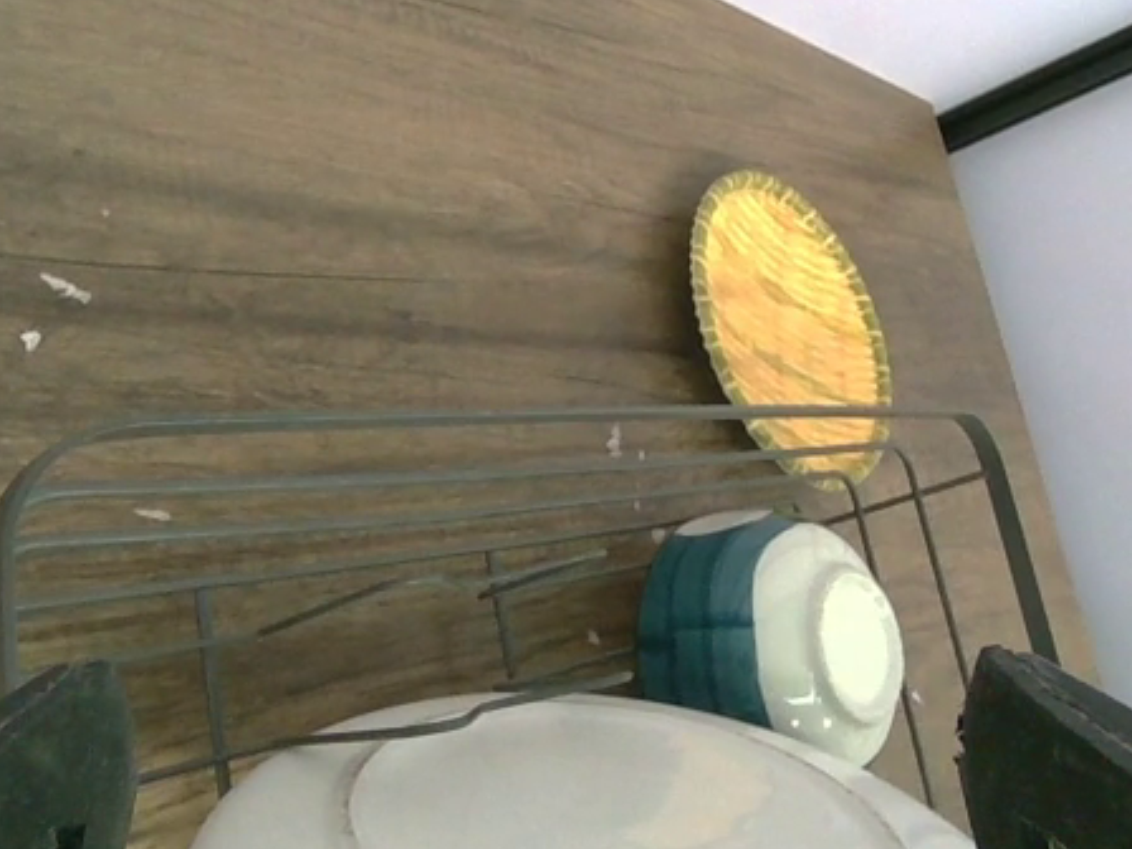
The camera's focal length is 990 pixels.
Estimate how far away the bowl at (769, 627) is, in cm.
37.3
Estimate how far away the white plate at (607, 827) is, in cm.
24.7
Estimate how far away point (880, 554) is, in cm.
56.7
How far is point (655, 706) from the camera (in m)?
0.306
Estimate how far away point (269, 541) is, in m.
0.310
